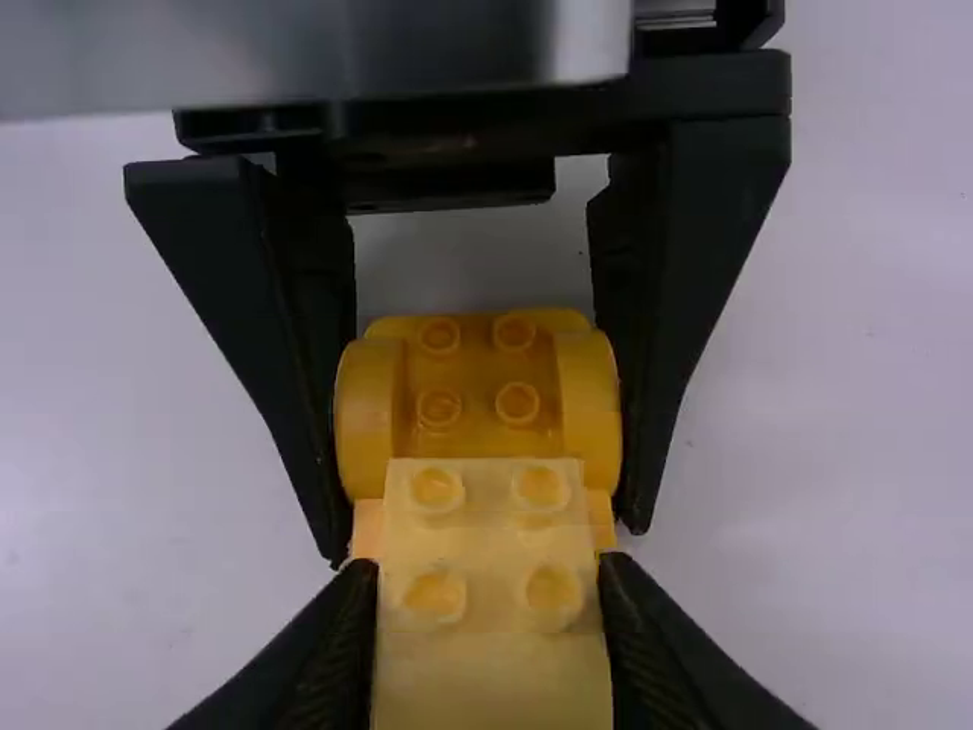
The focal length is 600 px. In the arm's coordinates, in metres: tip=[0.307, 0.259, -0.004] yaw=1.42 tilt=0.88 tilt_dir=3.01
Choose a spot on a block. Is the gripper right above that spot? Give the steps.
Block: at (491, 639)
Going straight down, the gripper lands at: (492, 590)
Offset right in the image ~ 0.000 m
Offset up in the image ~ -0.007 m
Image right, in the arm's axes = (cos(yaw), sin(yaw)) = (cos(1.42), sin(1.42)) = (0.150, 0.989)
Image up, in the arm's axes = (-sin(yaw), cos(yaw)) = (-0.989, 0.150)
Move = offset right * image right + offset up * image up = 0.000 * (0.150, 0.989) + (-0.007) * (-0.989, 0.150) = (0.007, -0.001) m
Goal = tip + move = (0.307, 0.259) + (0.007, -0.001) = (0.314, 0.258) m
Length of the move = sqrt(0.007**2 + (-0.001)**2) = 0.007 m
Lined up (within 0.02 m)? 0.007 < 0.02, so yes
